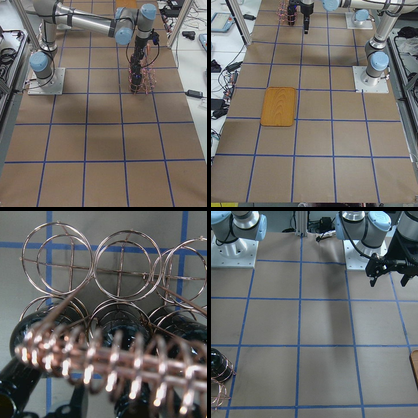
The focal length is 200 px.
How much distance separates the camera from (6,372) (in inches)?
5.09

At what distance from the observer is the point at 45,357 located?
137mm

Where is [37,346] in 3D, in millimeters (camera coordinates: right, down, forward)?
(-46, 23, 140)

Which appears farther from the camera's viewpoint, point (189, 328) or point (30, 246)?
point (30, 246)

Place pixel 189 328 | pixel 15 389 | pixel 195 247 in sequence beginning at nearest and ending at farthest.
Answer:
pixel 15 389 < pixel 189 328 < pixel 195 247

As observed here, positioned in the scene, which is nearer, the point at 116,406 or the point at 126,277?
the point at 116,406

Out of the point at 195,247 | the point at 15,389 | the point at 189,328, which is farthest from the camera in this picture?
the point at 195,247

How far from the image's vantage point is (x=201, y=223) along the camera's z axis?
34.3 centimetres

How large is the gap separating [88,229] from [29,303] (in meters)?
0.17

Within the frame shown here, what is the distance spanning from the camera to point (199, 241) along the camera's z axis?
34.8 cm

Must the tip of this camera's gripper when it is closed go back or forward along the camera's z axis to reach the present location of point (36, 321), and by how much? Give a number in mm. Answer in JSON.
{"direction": "forward", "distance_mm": 42}

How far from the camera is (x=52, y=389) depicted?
1.280 ft

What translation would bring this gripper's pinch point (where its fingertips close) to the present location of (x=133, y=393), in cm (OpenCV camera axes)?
(0.4, -1.0, -3.7)

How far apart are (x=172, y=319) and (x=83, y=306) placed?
0.17 metres

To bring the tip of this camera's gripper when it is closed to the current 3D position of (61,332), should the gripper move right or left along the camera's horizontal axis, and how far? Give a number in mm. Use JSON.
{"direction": "left", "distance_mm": 40}

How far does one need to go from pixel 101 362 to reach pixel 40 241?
0.991 feet

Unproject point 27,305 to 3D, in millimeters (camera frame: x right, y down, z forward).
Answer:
(-139, -17, 367)

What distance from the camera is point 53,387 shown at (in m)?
0.39

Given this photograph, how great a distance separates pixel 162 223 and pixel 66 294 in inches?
8.14

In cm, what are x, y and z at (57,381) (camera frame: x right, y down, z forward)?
(-8.9, 12.9, 38.8)

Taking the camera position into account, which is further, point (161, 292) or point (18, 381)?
point (161, 292)

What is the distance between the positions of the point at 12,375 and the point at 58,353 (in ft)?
0.10

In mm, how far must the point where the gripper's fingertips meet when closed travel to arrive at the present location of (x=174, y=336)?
96

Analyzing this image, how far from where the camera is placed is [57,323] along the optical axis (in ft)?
0.70

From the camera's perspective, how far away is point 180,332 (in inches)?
8.46

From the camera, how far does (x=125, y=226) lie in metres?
0.34

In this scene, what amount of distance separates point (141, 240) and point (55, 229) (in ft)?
0.50
